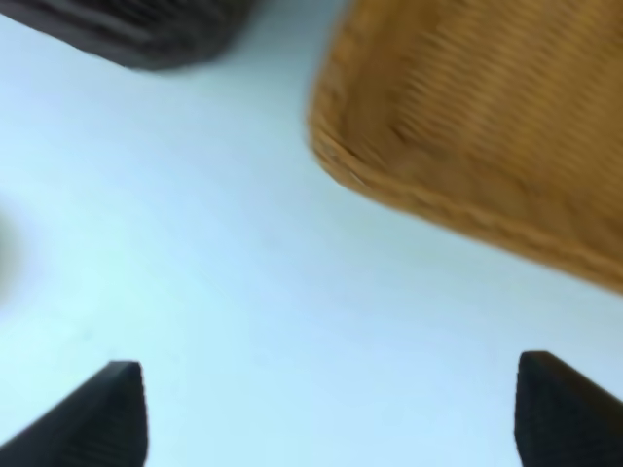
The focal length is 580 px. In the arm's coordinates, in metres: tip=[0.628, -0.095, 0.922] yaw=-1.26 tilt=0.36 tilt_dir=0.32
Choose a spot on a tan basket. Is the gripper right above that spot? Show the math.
Tan basket: pixel (470, 114)
Spot straight below the gripper: (319, 281)
Error right in the picture ≈ 0.078 m
Error up in the picture ≈ 0.088 m
Picture right, in the arm's axes = (cos(yaw), sin(yaw)) = (cos(-1.26), sin(-1.26)) = (0.306, -0.952)
Picture up, in the arm's axes = (-sin(yaw), cos(yaw)) = (0.952, 0.306)
Move = error right × picture right + error up × picture up = 0.078 × (0.306, -0.952) + 0.088 × (0.952, 0.306) = (0.108, -0.047) m
Target = tip + move = (0.628, -0.095) + (0.108, -0.047) = (0.736, -0.142) m
Distance to move = √(0.108² + (-0.047)²) = 0.118 m
Lined up (within 0.02 m)? 0.118 ≥ 0.02, so no
